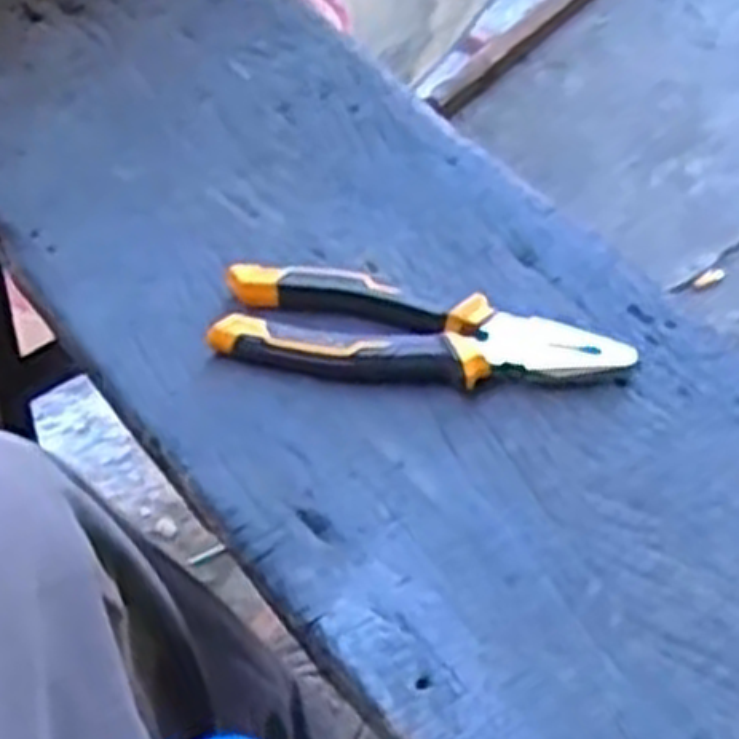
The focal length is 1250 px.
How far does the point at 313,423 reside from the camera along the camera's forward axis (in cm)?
58.4

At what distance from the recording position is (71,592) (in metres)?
0.46

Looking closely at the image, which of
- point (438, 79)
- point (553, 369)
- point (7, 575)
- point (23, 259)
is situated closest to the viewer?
point (7, 575)

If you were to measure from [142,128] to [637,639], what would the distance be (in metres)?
0.39

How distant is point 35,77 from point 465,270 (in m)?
0.29

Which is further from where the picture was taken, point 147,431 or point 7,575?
point 147,431

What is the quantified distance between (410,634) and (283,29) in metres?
0.41

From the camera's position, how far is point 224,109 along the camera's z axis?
72.1cm

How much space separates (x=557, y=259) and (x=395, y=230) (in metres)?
0.09

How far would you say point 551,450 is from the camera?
0.57m

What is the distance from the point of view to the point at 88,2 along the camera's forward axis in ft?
2.60

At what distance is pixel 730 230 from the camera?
1.19 m

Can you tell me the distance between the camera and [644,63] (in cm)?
135.2

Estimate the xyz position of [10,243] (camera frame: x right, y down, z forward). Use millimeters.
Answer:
(-191, -67, 665)

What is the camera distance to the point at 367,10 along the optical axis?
3.602 feet

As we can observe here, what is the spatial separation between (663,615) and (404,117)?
1.103ft

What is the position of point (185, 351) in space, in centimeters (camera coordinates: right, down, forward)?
(-9.0, -0.9, 61.2)

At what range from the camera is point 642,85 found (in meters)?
1.32

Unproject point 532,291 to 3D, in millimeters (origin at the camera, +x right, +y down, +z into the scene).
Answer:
(82, -40, 630)

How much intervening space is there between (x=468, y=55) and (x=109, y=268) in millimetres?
783

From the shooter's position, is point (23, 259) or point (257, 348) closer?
point (257, 348)

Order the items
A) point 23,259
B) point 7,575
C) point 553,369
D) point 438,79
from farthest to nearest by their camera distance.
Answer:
point 438,79, point 23,259, point 553,369, point 7,575

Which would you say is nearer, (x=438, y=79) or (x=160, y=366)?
(x=160, y=366)
